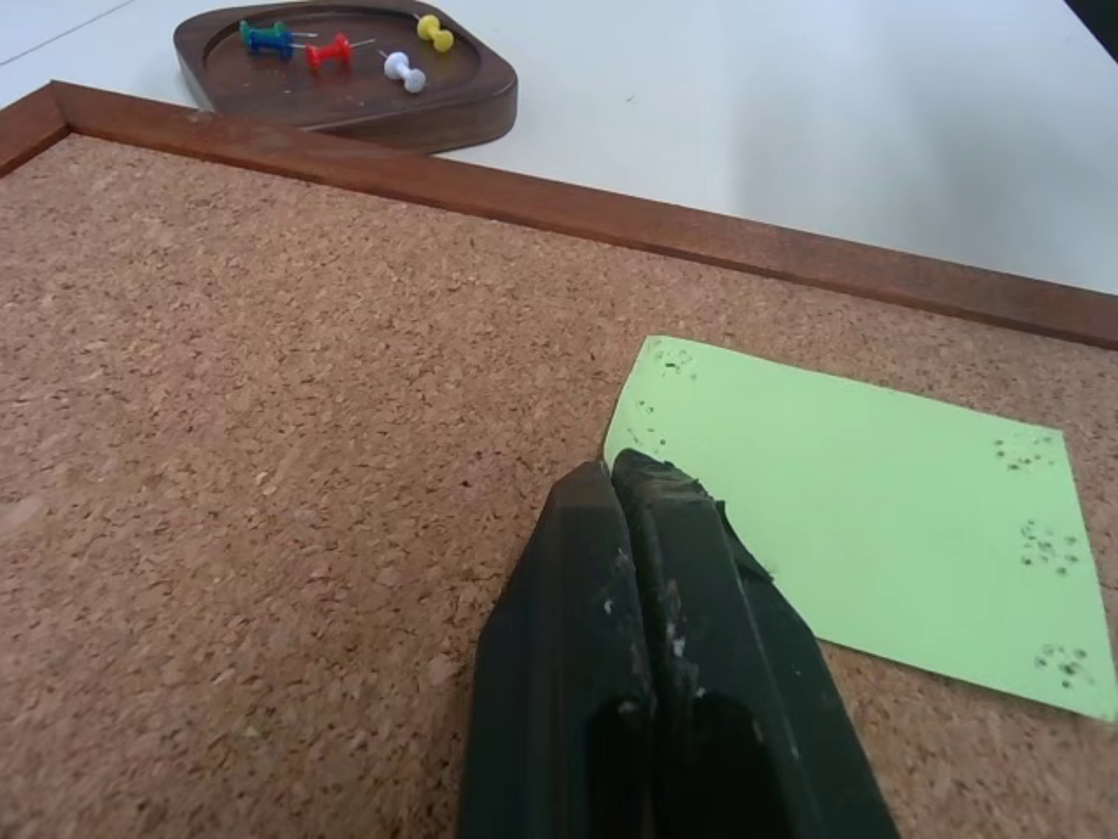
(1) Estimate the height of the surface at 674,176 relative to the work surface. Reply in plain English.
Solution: Its height is 0.0 cm.
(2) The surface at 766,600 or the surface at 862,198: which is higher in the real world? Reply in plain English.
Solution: The surface at 766,600 is higher.
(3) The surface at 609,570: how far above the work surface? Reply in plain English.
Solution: It's 3.7 cm up.
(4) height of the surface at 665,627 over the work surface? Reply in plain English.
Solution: It's 3.9 cm up.
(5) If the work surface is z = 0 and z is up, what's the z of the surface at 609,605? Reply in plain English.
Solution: Its height is 3.9 cm.
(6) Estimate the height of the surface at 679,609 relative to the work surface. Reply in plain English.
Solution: Its height is 3.9 cm.
